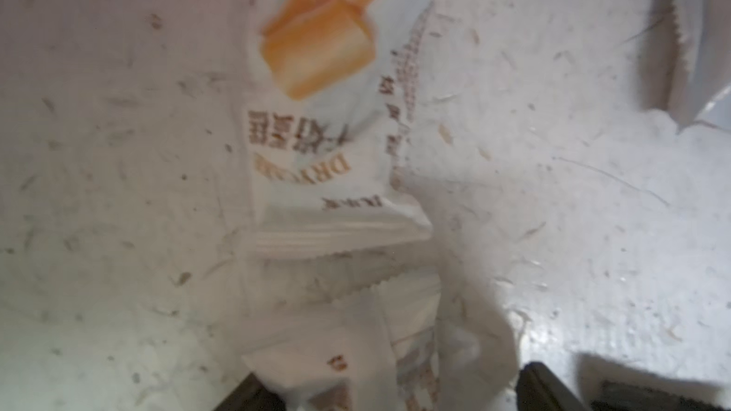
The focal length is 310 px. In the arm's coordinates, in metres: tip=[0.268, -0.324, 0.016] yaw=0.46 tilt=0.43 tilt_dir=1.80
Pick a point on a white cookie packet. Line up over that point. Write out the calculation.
White cookie packet: pixel (347, 379)
Spot straight below the gripper: (403, 376)
Error right in the picture: about -0.015 m
Error up in the picture: about 0.010 m
Picture right, in the arm's axes = (cos(yaw), sin(yaw)) = (cos(0.46), sin(0.46)) = (0.896, 0.444)
Picture up, in the arm's axes = (-sin(yaw), cos(yaw)) = (-0.444, 0.896)
Move = error right * picture right + error up * picture up = -0.015 * (0.896, 0.444) + 0.010 * (-0.444, 0.896) = (-0.018, 0.002) m
New position = tip + move = (0.268, -0.324) + (-0.018, 0.002) = (0.250, -0.322) m
Length of the move = sqrt((-0.018)^2 + 0.002^2) = 0.018 m
Already lined up (within 0.02 m)? 0.018 < 0.02, so yes
